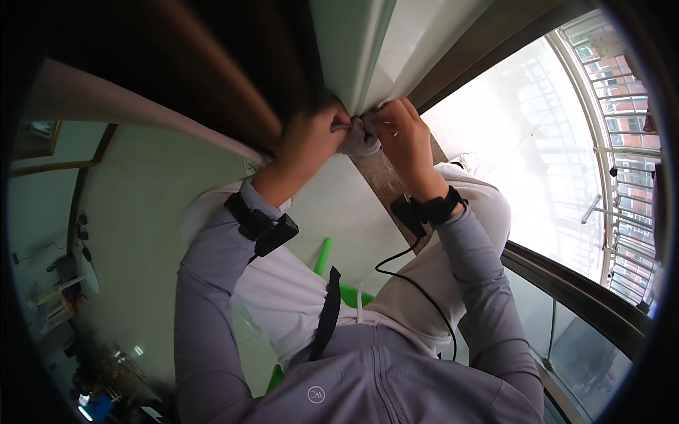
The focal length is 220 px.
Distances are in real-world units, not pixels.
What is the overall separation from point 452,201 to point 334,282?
30.6cm

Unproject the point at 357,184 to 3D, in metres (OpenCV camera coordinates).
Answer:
(0.061, -0.092, 0.717)

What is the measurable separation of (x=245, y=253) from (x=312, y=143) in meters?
0.164

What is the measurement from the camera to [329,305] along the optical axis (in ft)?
1.269

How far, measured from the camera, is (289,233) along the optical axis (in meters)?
0.297

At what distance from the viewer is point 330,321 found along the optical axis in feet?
1.178

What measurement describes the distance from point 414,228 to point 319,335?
0.246 meters

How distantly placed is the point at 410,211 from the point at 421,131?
4.81 inches

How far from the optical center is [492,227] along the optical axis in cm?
28.6

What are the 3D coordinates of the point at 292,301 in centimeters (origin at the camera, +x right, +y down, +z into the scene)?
(-7.9, 15.2, 34.2)

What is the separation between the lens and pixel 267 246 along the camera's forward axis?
29.4cm

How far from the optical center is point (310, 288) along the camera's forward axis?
375 mm

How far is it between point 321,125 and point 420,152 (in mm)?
121

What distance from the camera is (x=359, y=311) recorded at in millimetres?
388

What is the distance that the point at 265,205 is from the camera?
0.244 meters

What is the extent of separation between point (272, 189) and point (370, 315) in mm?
296

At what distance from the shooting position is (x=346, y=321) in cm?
37.5

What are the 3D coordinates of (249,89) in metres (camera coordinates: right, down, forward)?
(-0.059, -0.082, 0.119)
